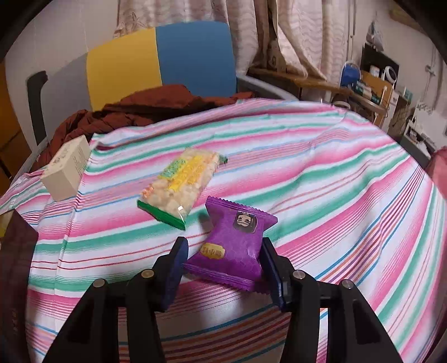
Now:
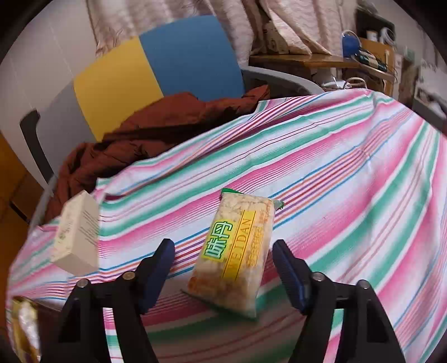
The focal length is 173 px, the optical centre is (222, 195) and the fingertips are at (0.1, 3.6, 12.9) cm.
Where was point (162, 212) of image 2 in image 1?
[138, 159]
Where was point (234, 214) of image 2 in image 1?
[188, 156]
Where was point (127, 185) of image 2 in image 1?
[117, 139]
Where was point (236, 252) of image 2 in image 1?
[182, 175]
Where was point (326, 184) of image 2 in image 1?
[268, 156]
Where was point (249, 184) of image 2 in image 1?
[206, 148]
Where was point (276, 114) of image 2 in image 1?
[246, 109]
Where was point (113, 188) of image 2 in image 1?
[106, 139]
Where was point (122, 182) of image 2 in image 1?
[114, 136]
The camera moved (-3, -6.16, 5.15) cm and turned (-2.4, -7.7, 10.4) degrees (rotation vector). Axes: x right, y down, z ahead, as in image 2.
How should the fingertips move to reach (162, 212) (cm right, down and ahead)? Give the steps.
In image 1: (138, 159)
Lens distortion: too large to triangulate
Depth by eye ≈ 18.5 cm
Right of the camera ≈ -6.7 cm
Down from the camera ≈ 1.9 cm
Offset = (right, down, depth) − fingertips = (-6.7, 1.9, 18.5) − (0.1, 3.6, 12.9) = (-6.8, -1.7, 5.6) cm
If I closed now, would that point be between the fingertips? no
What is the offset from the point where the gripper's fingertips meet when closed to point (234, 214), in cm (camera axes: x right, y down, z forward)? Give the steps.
In image 1: (188, 156)
Lens distortion: small
Without the rotation = (188, 156) rotated by (2.4, 7.7, -10.4) degrees = (204, 154)
Parallax in y = 154 − 214 = -60 px
Pixels from centre = 154 − 195 = -41 px
Depth = (focal length × move down − pixels from centre × move ahead) / parallax = (173 × (-6.16) − (-41) × 5.15) / (-60) = (-1065.68 − (-211.15)) / (-60) = -854.53 / (-60) = 14.2 cm
Right of the camera = (x − centre x) × depth / focal length = (234 − 222) × 14.2 / 173 = 1.0 cm
Down from the camera = (y − centre y) × depth / focal length = (214 − 195) × 14.2 / 173 = 1.6 cm
Offset = (right, down, depth) − fingertips = (1.0, 1.6, 14.2) − (0.1, 3.6, 12.9) = (0.9, -2.0, 1.3) cm
If I closed now, would that point be between the fingertips? no
